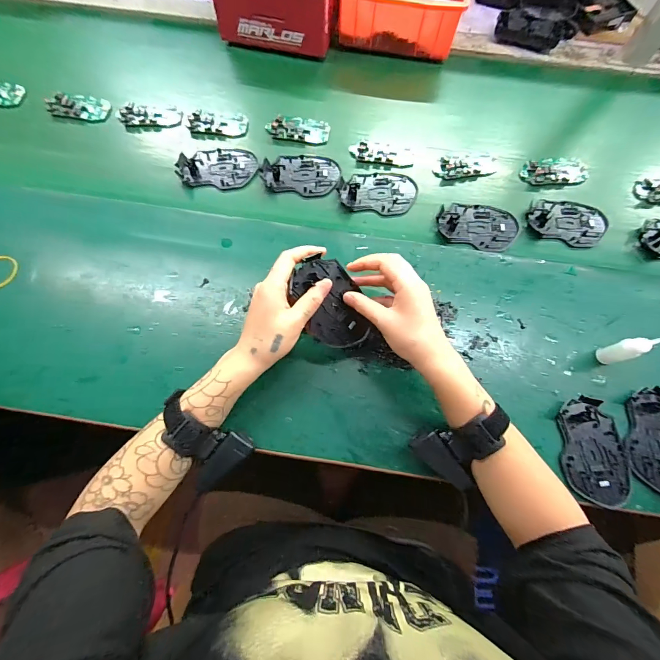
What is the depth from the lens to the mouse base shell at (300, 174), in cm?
51.3
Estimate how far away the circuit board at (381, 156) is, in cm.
52.5
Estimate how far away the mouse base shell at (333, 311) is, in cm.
38.6
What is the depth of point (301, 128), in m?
0.54
